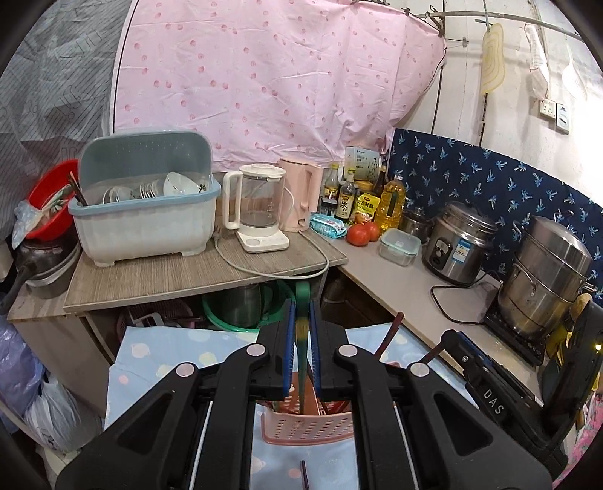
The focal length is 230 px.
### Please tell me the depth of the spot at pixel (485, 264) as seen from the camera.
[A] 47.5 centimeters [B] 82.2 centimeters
B

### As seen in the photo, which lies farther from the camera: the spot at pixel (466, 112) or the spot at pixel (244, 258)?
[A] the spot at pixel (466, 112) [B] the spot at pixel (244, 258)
A

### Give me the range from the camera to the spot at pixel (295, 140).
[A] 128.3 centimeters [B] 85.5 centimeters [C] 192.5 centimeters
B

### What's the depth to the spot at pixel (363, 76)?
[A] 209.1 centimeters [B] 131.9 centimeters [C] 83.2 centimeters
C

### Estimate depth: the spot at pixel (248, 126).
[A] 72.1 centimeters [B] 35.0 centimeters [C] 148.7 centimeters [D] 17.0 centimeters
A

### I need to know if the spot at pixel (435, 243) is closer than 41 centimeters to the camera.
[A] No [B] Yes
A

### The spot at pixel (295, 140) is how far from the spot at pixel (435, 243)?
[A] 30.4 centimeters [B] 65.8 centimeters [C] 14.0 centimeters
B

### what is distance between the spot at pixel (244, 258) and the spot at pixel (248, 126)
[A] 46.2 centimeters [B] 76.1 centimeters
A

